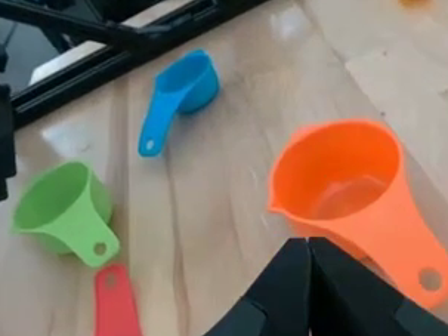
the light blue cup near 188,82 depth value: 50.0 centimetres
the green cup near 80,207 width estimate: 7.2 centimetres
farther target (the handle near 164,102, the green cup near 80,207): the handle
